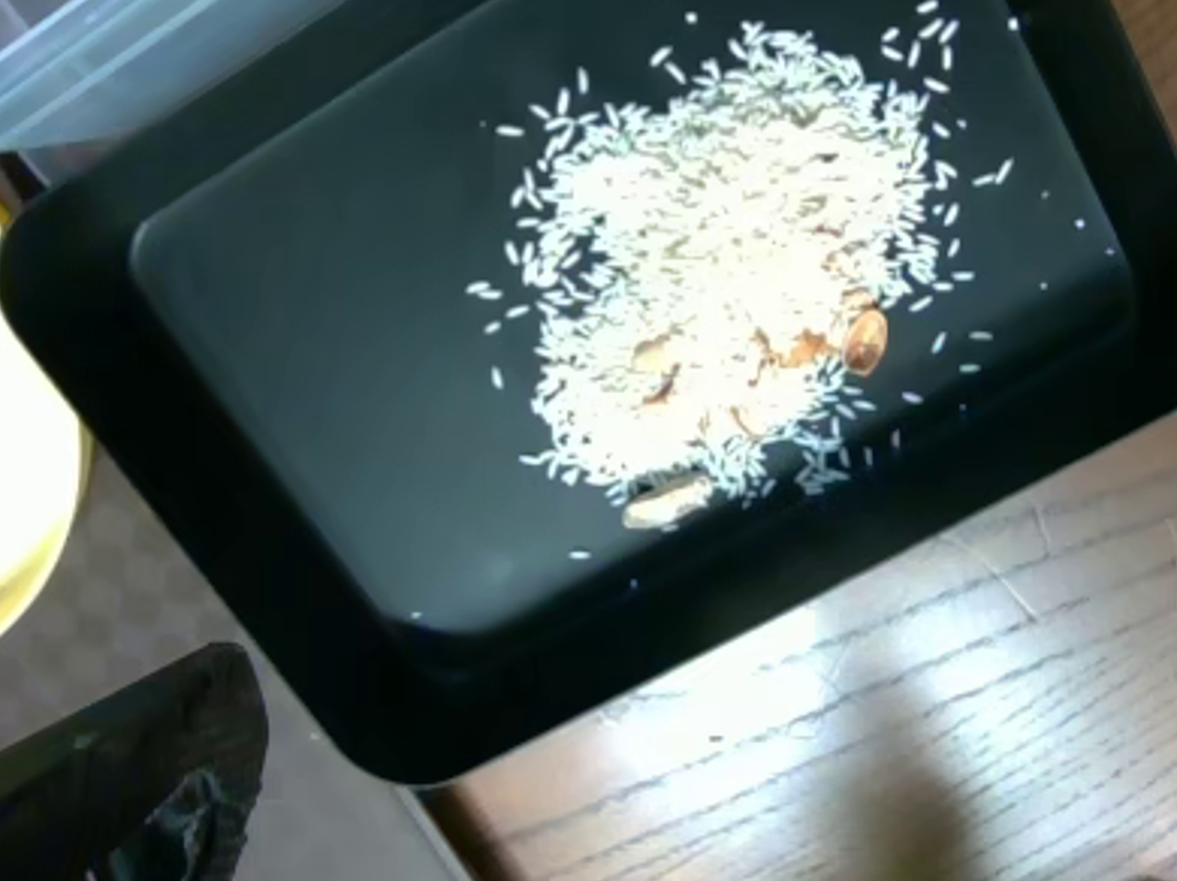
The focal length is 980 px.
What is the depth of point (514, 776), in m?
0.32
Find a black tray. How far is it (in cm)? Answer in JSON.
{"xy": [236, 276], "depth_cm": 27.7}
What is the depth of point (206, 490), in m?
0.27
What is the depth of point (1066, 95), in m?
0.26
